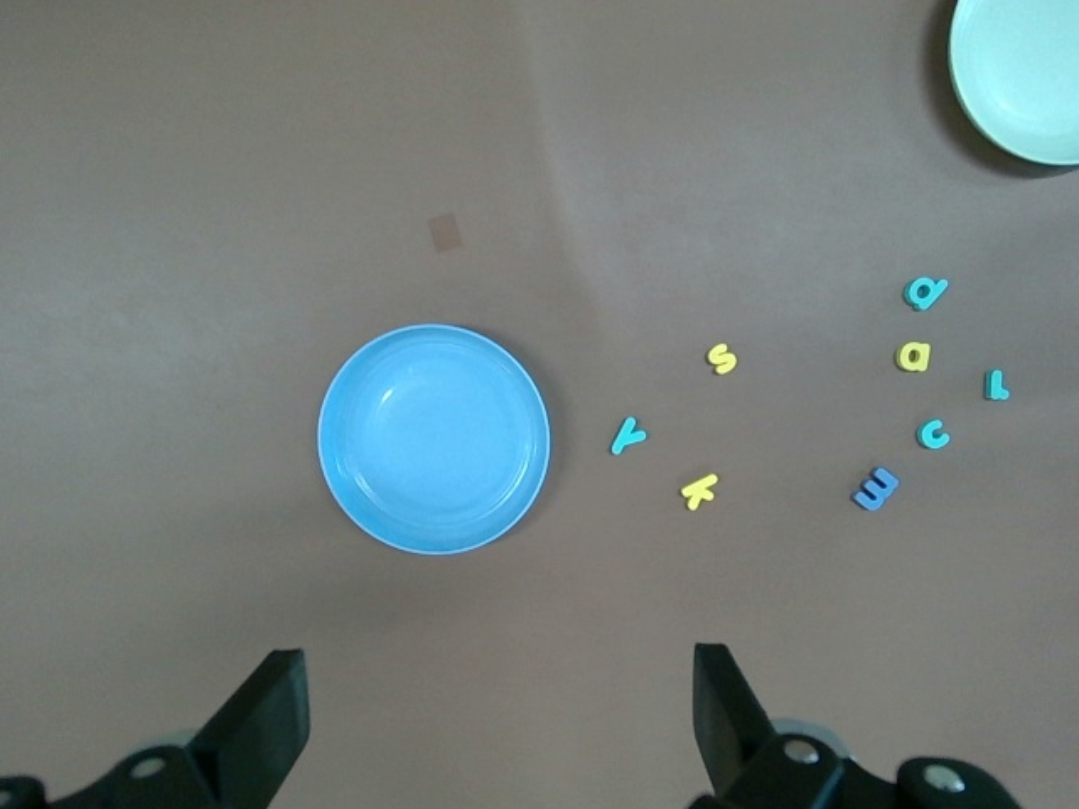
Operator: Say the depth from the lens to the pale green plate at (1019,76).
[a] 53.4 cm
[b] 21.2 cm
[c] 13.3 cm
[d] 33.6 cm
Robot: [a]
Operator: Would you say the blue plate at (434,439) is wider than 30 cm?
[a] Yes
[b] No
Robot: [b]
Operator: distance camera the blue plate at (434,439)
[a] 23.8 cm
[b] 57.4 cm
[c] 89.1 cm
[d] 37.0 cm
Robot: [b]
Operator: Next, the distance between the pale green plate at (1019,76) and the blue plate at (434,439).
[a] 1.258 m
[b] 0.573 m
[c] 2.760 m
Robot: [b]
